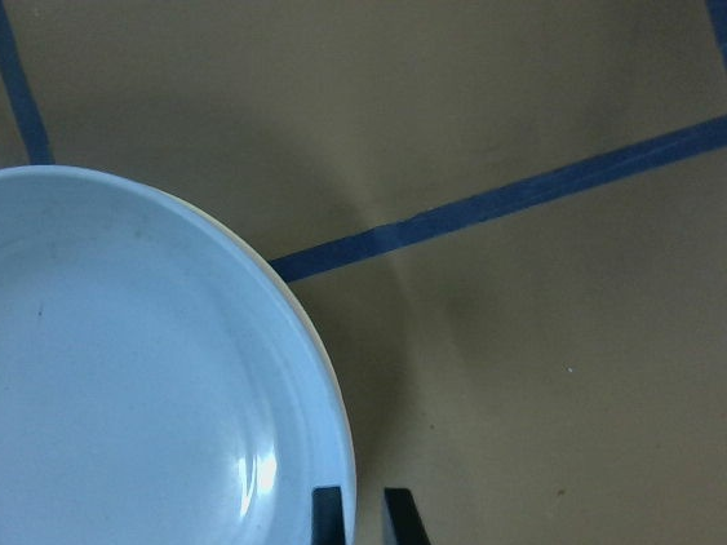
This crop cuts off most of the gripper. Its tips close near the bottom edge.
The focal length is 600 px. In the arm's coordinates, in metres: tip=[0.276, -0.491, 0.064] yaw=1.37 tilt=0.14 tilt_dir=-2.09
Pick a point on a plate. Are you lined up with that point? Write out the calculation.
Plate: pixel (123, 416)
Spot straight below the gripper: (372, 453)
Error right in the image ≈ -0.090 m
Error up in the image ≈ 0.017 m
Image right, in the arm's axes = (cos(yaw), sin(yaw)) = (cos(1.37), sin(1.37)) = (0.199, 0.980)
Image up, in the arm's axes = (-sin(yaw), cos(yaw)) = (-0.980, 0.199)
Move = error right * image right + error up * image up = -0.090 * (0.199, 0.980) + 0.017 * (-0.980, 0.199) = (-0.035, -0.085) m
Goal = tip + move = (0.276, -0.491) + (-0.035, -0.085) = (0.241, -0.576) m
Length of the move = sqrt((-0.035)^2 + (-0.085)^2) = 0.092 m
Lined up (within 0.02 m)? 0.092 >= 0.02, so no
